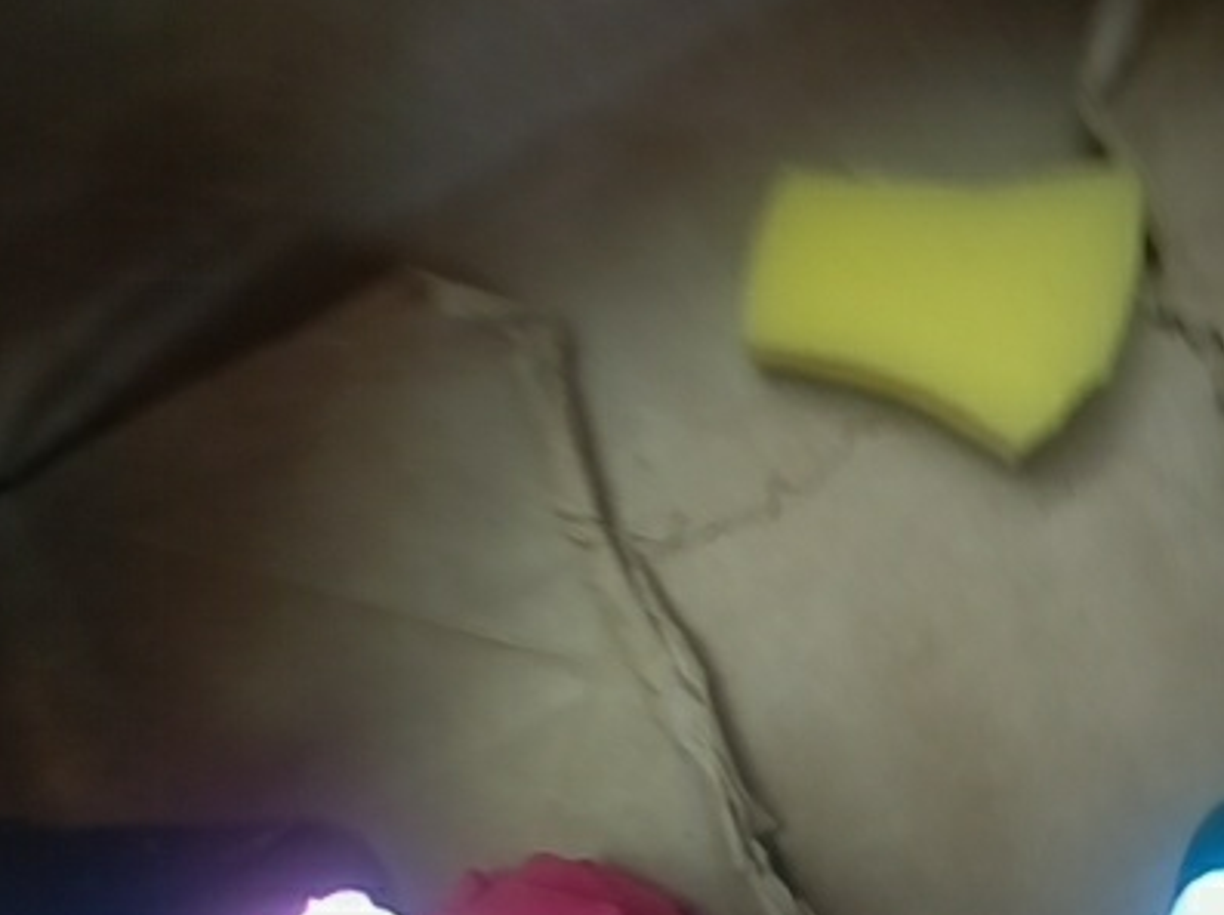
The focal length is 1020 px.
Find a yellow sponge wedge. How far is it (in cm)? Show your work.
Pixel: (957, 303)
Edge pixels: (947, 183), (957, 435)
Size in pixels = √((957 - 947)² + (435 - 183)²) = 252 px
Actual size ≈ 4.4 cm
Distance from the camera = focal length · actual size / size in pixels = 1020 · 4.4 / 252 = 17.8 cm
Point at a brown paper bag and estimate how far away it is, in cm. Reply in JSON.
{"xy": [282, 580], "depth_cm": 18.8}
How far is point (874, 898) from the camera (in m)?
0.186
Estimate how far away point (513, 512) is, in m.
0.189
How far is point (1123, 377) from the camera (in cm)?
19.9
